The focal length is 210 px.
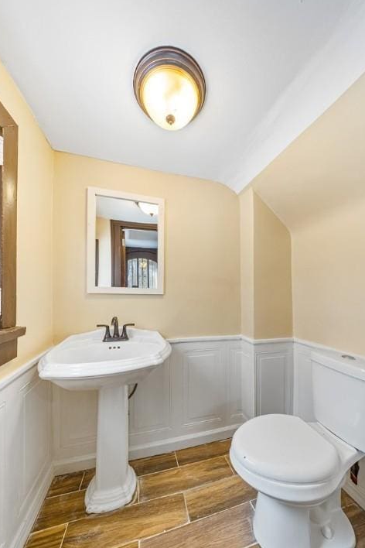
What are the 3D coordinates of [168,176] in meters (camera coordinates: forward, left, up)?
(1.64, 0.10, 0.75)

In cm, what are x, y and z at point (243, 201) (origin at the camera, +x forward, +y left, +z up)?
(174, -51, 60)

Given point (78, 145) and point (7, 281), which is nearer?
point (7, 281)

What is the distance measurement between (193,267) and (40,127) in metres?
1.27

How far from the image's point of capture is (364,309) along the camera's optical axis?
3.80 feet

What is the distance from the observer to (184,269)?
1634 mm

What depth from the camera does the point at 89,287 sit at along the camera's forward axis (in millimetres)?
1432

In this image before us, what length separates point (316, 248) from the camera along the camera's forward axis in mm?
1470

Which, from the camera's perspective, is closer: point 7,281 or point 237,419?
point 7,281

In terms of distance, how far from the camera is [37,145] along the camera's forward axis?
1.23 meters

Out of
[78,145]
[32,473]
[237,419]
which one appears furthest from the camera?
[237,419]

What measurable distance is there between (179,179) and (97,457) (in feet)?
6.13

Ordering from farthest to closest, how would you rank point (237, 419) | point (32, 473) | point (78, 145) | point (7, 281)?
point (237, 419)
point (78, 145)
point (32, 473)
point (7, 281)

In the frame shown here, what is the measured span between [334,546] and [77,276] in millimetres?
1884

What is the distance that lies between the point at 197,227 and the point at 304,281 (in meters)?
0.91

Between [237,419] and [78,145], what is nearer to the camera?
[78,145]

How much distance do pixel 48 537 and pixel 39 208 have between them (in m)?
1.63

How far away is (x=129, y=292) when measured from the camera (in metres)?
1.51

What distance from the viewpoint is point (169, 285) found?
1.60 m

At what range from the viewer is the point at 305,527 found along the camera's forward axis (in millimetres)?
872

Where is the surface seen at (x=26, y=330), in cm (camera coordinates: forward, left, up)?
(107, 78, -28)

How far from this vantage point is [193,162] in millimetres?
1533

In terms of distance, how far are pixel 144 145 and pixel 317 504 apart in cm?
198
